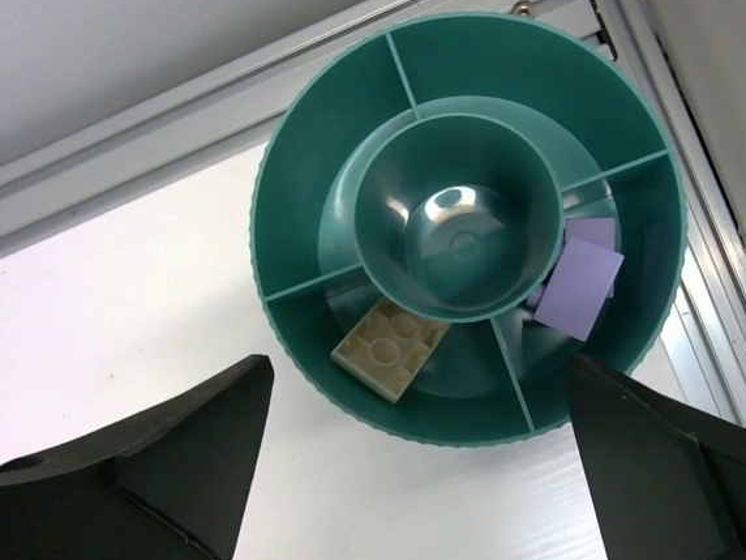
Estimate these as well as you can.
How far do the arm's fingertips sit from the metal rail at 158,118 in centimeters? 25.7 cm
How far do the arm's fingertips sit from the teal bowl at 281,169 in centimeters? 9.3 cm
How far do the arm's fingertips sit from the pale yellow lego at 393,349 in centimeters? 5.9 cm
How far do the arm's fingertips sit from the purple lego at 581,287 in centimeters? 7.2 cm
